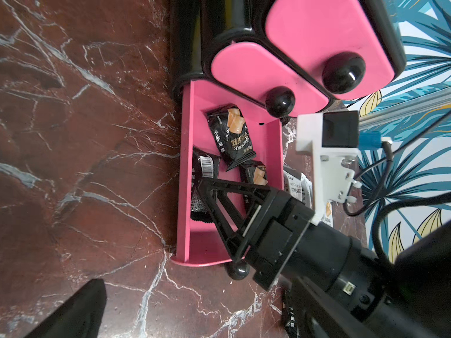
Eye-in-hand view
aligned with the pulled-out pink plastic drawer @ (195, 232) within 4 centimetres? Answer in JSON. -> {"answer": false}
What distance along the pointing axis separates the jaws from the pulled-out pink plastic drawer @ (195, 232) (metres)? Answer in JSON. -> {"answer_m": 0.11}
